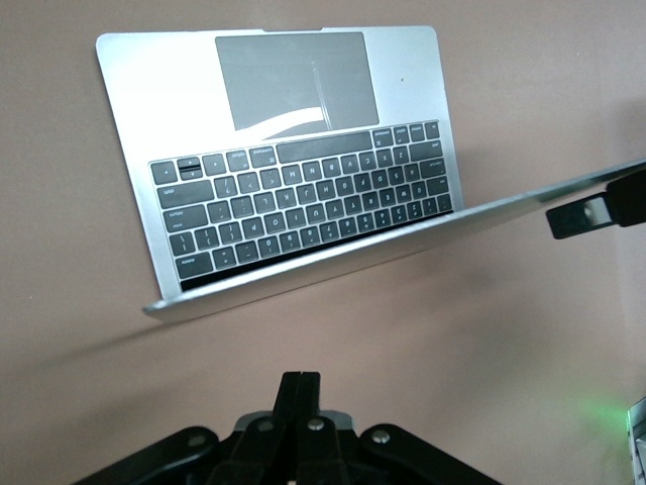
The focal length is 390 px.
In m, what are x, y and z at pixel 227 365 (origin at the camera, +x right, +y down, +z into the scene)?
(-0.082, 0.099, 0.327)

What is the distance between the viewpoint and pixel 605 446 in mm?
545

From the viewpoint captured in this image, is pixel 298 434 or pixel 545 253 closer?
pixel 298 434

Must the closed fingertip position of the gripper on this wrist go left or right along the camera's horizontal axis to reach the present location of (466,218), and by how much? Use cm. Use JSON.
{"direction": "right", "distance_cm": 11.7}

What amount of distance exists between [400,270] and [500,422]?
0.237 metres

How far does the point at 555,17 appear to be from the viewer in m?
0.460

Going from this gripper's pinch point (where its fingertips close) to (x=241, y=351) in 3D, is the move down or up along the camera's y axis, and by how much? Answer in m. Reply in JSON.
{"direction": "down", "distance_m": 0.026}

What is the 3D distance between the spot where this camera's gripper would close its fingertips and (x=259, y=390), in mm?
192

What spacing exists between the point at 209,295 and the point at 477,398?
0.332 m

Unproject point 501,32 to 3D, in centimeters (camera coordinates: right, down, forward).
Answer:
(19.3, -23.6, 42.8)

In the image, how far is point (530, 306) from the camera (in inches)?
18.50

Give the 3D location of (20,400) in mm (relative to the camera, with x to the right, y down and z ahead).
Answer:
(-212, 107, 270)

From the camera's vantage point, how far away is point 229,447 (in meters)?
0.116

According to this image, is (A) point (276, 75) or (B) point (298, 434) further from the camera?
(A) point (276, 75)

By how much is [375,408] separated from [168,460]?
12.59 inches

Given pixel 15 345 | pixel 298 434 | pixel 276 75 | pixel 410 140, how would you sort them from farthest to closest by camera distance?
pixel 410 140, pixel 276 75, pixel 15 345, pixel 298 434

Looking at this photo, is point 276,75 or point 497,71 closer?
point 276,75

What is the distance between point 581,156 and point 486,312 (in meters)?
0.244

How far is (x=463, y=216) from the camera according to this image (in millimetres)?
291

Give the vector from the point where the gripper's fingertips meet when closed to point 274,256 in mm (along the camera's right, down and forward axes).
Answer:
(-34, -54, 168)

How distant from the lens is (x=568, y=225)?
266 mm

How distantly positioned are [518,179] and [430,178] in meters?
0.129

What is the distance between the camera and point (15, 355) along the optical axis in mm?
268

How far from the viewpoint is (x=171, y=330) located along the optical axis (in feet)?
1.009

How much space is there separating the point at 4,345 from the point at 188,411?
136 millimetres

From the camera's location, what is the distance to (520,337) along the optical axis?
465 millimetres

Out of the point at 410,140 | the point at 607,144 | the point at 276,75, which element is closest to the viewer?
the point at 276,75
